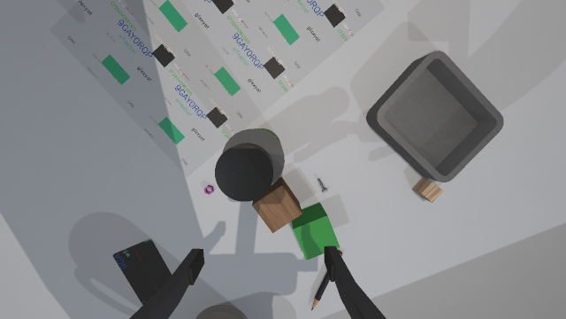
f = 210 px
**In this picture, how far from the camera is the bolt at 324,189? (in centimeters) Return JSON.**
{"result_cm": 25.4}

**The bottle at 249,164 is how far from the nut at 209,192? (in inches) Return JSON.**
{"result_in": 6.5}

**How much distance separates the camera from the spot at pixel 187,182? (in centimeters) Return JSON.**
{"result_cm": 25.2}

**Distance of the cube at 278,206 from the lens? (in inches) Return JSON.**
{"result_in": 8.6}

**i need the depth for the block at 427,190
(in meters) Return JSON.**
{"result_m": 0.244}

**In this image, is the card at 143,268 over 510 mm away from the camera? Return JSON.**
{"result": false}

